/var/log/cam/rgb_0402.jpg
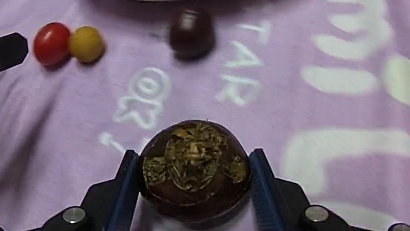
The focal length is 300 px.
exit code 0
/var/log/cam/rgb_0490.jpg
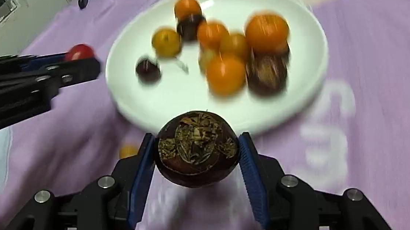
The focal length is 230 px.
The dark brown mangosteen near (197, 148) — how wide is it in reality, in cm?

approximately 4.3 centimeters

